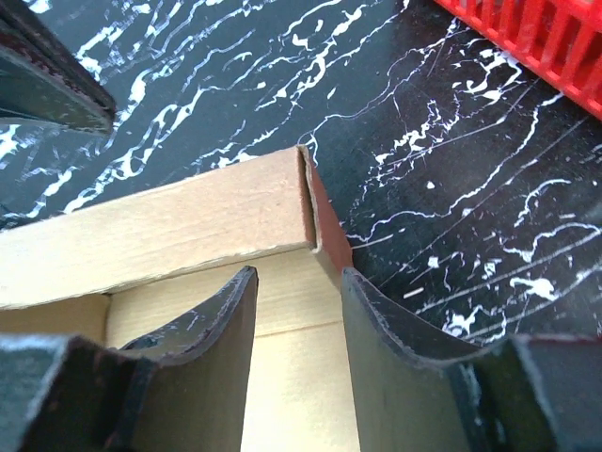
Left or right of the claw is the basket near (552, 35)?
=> Easy: right.
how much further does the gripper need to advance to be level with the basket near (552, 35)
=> Something like 4.6 in.
